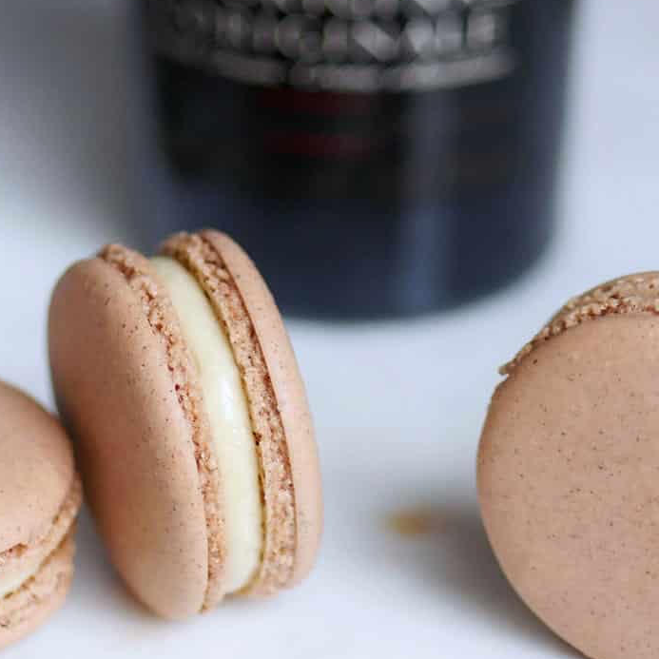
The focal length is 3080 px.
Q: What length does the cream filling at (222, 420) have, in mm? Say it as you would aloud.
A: Thirty-seven millimetres.
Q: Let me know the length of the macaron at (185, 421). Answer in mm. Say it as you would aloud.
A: Forty-one millimetres.
